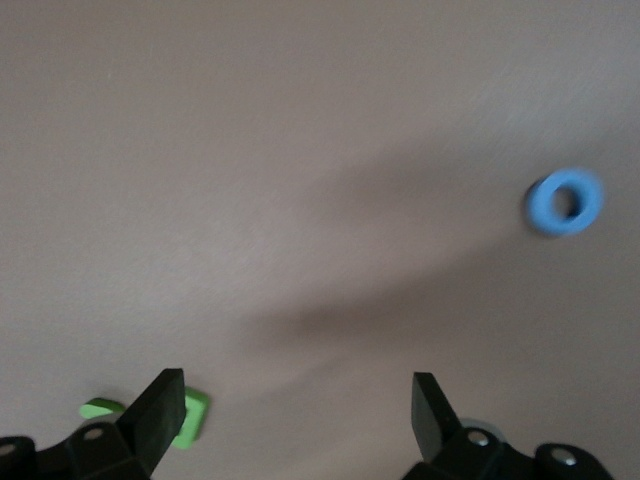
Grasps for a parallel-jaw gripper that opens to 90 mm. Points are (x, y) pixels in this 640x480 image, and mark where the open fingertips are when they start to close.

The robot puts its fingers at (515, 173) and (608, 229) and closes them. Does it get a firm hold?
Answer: Yes

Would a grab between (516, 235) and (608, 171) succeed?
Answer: No

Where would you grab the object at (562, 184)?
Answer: [[558, 153], [563, 253]]

